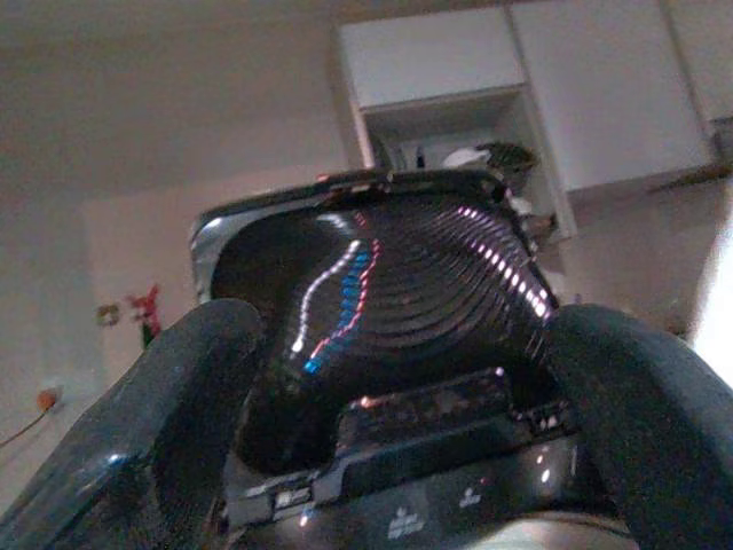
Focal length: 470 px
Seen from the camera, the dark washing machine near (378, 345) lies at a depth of 57 cm.
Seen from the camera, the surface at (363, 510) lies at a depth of 53 cm.
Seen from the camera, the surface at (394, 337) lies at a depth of 58 cm.
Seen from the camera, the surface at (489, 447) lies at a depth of 56 cm.
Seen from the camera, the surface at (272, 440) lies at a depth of 53 cm.
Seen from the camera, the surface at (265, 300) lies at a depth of 58 cm.
